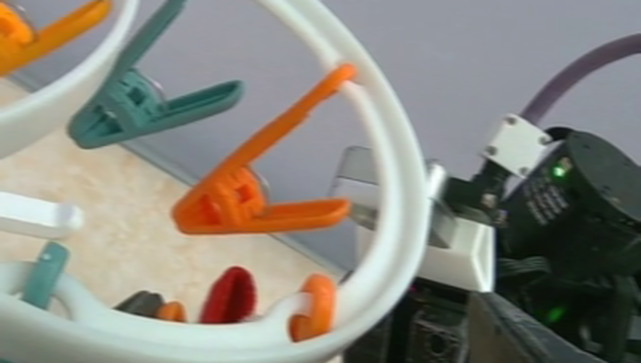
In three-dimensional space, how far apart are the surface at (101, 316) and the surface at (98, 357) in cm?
0.6
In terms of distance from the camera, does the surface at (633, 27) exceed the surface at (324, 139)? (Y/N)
N.
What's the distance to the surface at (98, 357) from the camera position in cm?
9.2
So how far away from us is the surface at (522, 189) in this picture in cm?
32.8
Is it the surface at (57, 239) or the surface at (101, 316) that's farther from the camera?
surface at (57, 239)
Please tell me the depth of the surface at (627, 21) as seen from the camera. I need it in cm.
63.6
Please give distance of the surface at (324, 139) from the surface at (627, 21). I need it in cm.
33.1
